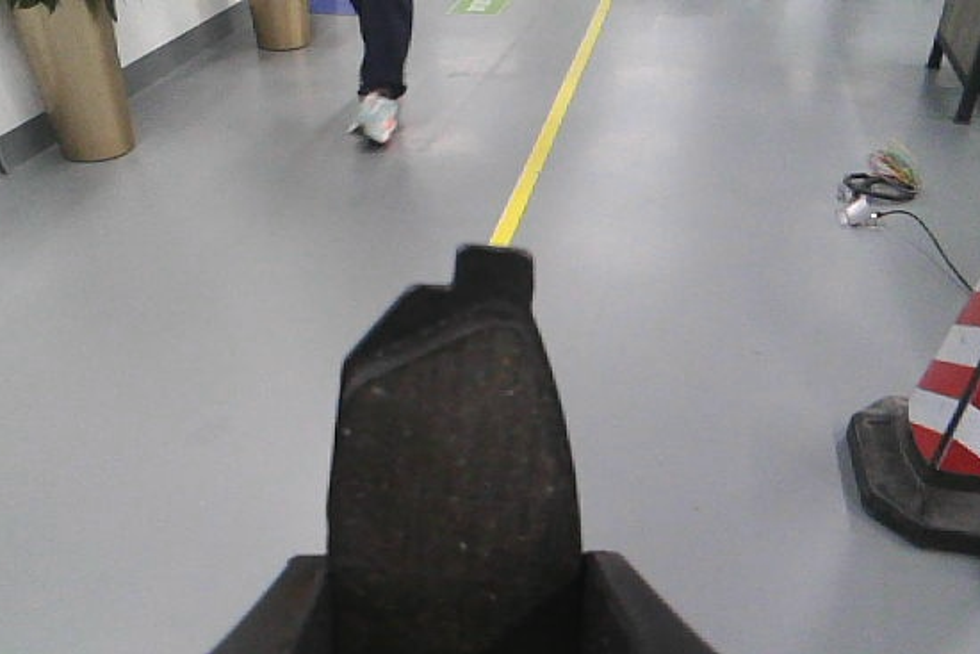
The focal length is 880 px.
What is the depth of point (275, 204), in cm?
265.0
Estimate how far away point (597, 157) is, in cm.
287.6
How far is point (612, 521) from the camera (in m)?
1.560
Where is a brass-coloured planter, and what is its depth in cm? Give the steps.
Position in the image: (70, 43)
Edge pixels: (40, 88), (122, 72)
Apparent size = √((122 − 40)² + (88 − 72)²) = 84 px
Actual size ≈ 25.7 cm
Distance from the camera = focal length × actual size / apparent size = 880 × 25.7 / 84 = 269.2 cm
